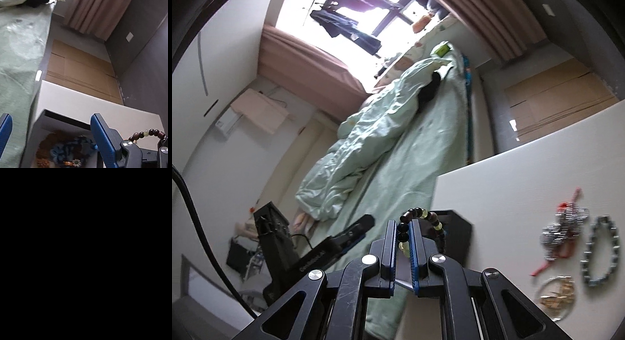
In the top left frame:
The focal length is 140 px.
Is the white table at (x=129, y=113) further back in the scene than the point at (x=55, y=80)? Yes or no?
no

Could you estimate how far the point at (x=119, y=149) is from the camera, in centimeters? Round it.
roughly 8 centimeters

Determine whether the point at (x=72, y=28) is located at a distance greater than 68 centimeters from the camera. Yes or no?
yes

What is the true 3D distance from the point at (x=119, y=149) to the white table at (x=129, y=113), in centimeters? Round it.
roughly 32 centimeters

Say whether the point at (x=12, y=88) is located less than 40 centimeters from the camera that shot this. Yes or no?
yes

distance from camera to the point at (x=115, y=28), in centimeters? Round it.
roughly 160 centimeters

